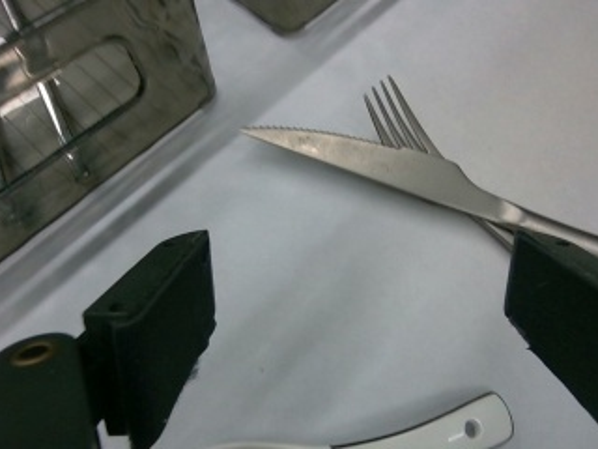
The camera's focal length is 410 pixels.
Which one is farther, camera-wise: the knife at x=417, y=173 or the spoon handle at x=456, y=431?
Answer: For the knife at x=417, y=173 versus the spoon handle at x=456, y=431, the deeper object is the knife.
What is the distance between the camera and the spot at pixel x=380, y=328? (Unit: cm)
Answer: Seen from the camera, the spot at pixel x=380, y=328 lies at a depth of 16.2 cm.
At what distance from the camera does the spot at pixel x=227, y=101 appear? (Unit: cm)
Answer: The spot at pixel x=227, y=101 appears at a camera distance of 20.2 cm.
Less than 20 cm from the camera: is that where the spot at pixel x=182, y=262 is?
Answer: yes
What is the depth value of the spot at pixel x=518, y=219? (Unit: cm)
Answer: Along the camera's viewing axis, the spot at pixel x=518, y=219 is 17.0 cm out.
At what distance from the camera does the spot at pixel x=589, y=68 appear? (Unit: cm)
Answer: The estimated depth of the spot at pixel x=589, y=68 from the camera is 20.9 cm.
